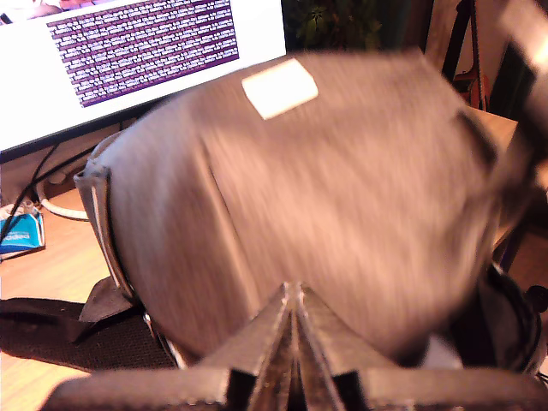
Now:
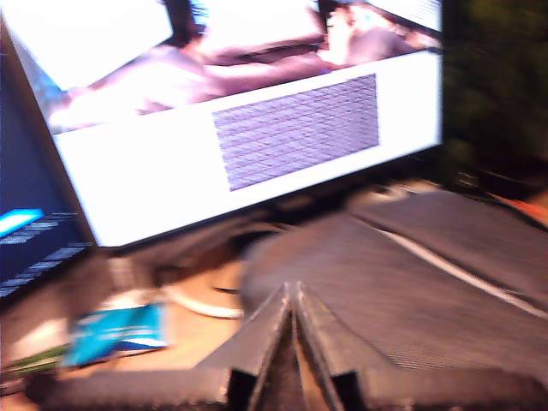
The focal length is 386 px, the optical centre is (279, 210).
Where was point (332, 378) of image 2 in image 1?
on the gripper
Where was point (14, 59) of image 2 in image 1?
out of view
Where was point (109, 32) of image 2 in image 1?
out of view
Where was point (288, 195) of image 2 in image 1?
[147, 104]
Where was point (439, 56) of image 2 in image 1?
out of view
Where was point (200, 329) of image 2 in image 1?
[73, 229]
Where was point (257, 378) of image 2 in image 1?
on the gripper
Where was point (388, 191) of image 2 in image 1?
hidden
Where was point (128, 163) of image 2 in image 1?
out of view
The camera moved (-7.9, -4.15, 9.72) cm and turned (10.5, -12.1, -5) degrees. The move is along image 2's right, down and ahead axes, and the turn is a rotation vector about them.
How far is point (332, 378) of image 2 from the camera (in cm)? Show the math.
In image 1: it moves with the camera, so can't triangulate
Depth by eye ≈ 7.7 cm
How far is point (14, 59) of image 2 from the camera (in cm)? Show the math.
In image 1: out of view, so can't triangulate
Depth by eye ≈ 36.5 cm
